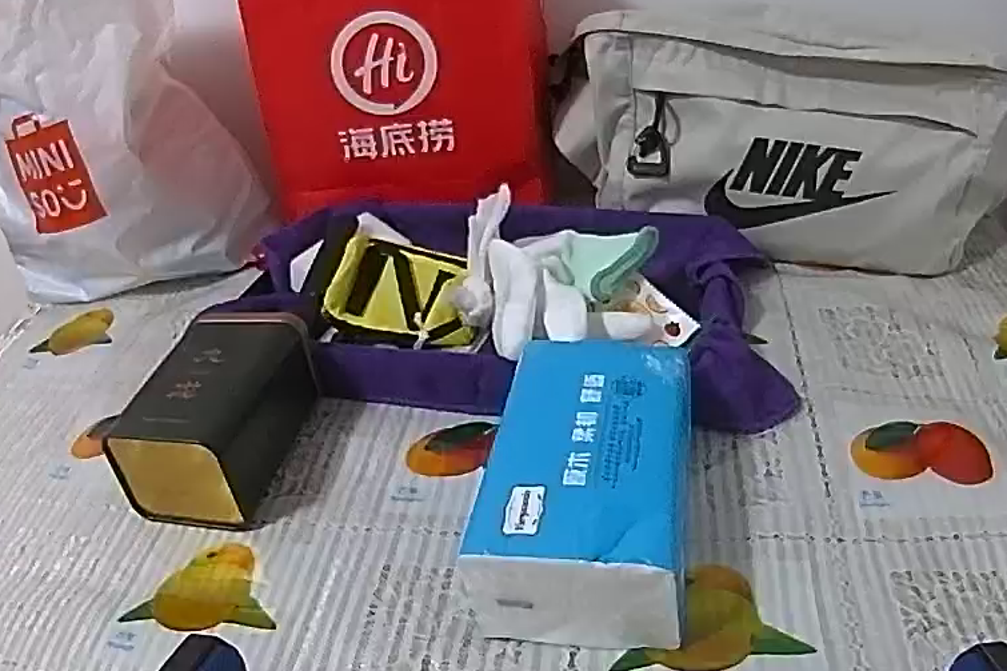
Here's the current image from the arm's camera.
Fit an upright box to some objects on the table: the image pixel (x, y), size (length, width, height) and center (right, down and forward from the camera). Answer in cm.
blue tissue pack: [574, 535], [14.0, 8.7, 6.0], [4.1, 7.4, 37.4] cm

